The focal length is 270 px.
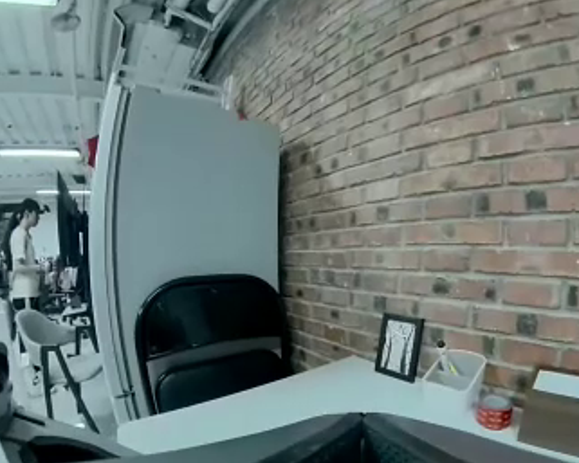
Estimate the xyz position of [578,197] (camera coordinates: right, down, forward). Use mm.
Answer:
(465, -86, 297)

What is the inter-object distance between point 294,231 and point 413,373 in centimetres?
63.0

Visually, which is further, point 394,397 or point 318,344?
point 318,344

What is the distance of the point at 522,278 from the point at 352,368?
1.511 ft

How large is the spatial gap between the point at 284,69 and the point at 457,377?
4.255 ft

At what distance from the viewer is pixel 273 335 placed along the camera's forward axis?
84.2cm

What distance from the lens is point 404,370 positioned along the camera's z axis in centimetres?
52.1

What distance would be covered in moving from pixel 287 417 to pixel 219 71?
2.28m

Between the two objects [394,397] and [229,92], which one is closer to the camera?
[394,397]

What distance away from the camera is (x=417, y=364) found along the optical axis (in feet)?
1.66

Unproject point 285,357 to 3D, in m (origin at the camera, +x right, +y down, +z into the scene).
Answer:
(-0.027, 0.421, 0.870)

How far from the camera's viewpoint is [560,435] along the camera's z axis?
0.18m

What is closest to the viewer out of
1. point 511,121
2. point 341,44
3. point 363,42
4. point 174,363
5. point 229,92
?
point 511,121

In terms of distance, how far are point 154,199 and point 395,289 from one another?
0.67 meters

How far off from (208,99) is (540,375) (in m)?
1.79

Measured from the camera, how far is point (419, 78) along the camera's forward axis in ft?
1.96

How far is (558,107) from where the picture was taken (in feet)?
1.08

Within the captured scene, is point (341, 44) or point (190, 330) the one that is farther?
point (341, 44)

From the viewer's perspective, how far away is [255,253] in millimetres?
893

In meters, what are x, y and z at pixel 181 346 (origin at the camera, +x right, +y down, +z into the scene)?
(-0.298, 0.289, 0.691)

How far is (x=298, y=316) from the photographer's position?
951mm

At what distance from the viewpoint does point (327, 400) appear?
1.553ft

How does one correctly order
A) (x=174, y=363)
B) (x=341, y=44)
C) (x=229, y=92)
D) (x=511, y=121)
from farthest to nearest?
1. (x=229, y=92)
2. (x=341, y=44)
3. (x=174, y=363)
4. (x=511, y=121)
